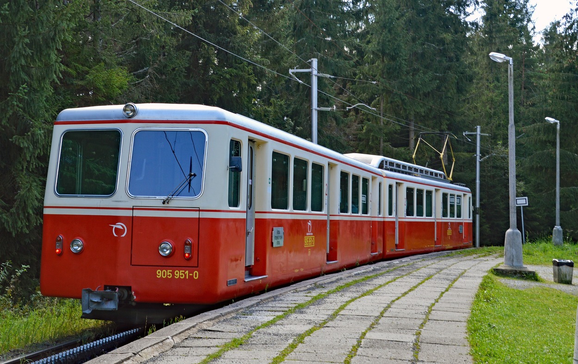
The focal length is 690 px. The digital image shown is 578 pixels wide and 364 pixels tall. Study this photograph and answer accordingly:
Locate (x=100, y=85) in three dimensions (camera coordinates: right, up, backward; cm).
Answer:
(-450, 231, -1656)

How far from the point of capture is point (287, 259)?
1122 cm

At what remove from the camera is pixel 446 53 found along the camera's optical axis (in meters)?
45.1

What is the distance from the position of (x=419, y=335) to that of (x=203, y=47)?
69.8ft

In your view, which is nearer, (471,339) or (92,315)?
(471,339)

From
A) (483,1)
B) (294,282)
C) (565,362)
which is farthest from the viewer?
(483,1)

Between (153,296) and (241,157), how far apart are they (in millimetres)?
2033

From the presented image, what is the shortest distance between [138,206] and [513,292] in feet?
22.9

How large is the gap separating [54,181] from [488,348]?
564 centimetres

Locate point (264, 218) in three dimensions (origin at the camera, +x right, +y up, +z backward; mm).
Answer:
(-358, -542, -10219)

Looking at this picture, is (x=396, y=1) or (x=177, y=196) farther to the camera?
(x=396, y=1)

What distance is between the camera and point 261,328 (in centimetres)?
735

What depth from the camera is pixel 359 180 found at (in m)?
16.1

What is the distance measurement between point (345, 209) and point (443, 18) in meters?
34.0

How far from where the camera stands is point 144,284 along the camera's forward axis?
8.33 m

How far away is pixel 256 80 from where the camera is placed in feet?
91.2

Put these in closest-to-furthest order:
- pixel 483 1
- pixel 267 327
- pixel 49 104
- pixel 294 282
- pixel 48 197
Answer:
pixel 267 327 → pixel 48 197 → pixel 294 282 → pixel 49 104 → pixel 483 1

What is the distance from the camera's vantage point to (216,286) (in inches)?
330

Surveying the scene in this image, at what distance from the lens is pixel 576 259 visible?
23.5 metres

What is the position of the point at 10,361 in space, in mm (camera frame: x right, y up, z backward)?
(-2614, -1693, -6520)

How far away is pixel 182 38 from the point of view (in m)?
27.3

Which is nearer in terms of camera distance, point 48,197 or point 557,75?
point 48,197

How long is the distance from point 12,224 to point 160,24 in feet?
29.8
